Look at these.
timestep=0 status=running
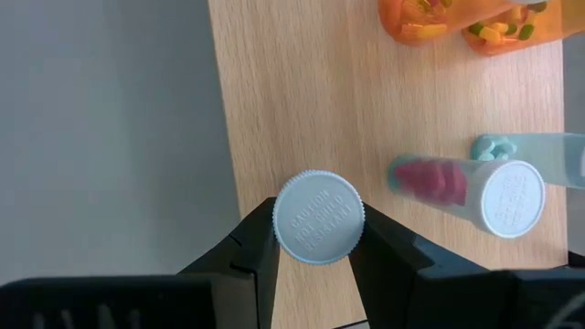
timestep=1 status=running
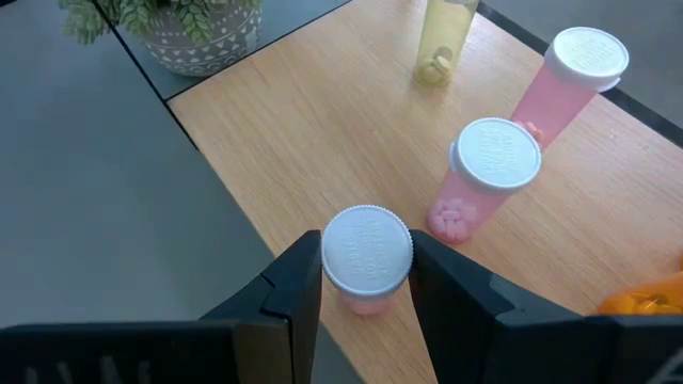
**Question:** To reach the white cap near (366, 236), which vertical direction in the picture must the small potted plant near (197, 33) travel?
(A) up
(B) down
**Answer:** (B) down

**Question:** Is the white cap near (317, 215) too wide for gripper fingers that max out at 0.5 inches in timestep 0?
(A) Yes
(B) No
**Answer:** (A) Yes

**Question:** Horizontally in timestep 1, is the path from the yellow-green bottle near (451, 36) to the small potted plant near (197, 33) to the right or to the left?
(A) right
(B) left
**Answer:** (B) left

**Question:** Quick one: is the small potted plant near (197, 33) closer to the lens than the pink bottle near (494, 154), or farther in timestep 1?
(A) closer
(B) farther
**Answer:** (B) farther

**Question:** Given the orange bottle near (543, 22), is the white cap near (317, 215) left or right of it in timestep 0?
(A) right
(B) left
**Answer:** (B) left

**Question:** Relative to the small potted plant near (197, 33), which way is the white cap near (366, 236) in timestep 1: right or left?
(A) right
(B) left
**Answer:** (A) right

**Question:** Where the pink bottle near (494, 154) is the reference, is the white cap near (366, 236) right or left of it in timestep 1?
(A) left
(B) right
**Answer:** (A) left

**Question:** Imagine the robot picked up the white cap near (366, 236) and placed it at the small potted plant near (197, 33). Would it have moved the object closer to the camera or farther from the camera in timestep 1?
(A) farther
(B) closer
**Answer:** (A) farther

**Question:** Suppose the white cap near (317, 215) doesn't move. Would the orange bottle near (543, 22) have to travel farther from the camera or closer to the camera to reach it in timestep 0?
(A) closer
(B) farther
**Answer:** (A) closer

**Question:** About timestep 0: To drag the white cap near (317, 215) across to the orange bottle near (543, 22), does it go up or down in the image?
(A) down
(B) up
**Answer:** (B) up

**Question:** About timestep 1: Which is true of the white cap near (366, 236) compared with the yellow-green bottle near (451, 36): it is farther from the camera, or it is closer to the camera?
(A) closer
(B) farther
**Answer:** (A) closer

